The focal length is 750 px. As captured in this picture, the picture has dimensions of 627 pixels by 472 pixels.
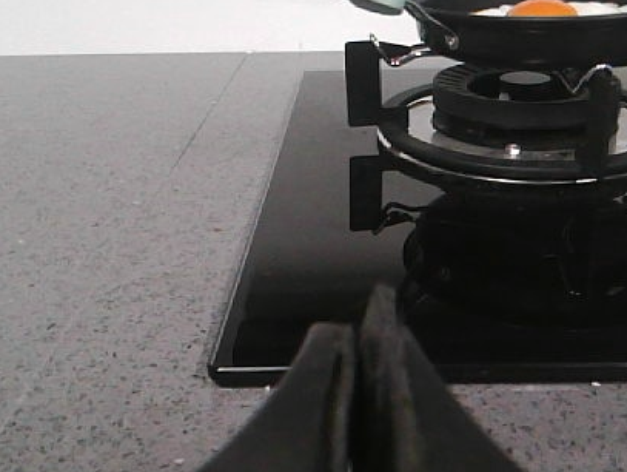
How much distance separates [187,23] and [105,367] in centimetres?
50.7

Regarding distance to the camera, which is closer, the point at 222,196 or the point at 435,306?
the point at 435,306

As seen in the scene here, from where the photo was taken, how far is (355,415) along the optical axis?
110 millimetres

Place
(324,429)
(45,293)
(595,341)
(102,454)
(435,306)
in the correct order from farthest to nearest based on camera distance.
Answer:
1. (45,293)
2. (435,306)
3. (595,341)
4. (102,454)
5. (324,429)

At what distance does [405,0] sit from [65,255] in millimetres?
198

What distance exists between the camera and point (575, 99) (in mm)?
386

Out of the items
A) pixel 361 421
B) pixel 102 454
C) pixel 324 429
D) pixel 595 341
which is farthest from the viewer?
pixel 595 341

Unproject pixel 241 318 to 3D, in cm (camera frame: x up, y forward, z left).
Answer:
(-3.1, 28.8, 2.7)

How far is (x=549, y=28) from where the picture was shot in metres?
0.340

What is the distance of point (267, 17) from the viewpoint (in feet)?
2.309

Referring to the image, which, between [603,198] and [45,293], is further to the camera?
[603,198]

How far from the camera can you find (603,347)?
0.257m

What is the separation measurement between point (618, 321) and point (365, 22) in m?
0.492

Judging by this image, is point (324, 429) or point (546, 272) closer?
point (324, 429)

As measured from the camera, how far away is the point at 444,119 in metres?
0.433

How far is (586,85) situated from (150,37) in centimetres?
47.5

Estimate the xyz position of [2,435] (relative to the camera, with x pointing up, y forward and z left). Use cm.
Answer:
(-6.0, 24.1, 9.4)

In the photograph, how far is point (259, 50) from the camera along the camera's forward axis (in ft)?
2.359

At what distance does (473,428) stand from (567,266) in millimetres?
236

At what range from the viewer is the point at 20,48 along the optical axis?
0.731 m

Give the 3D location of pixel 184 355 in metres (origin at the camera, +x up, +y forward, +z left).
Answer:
(-0.042, 0.272, 0.045)

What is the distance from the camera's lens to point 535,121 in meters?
0.394

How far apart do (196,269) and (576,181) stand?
0.193 metres
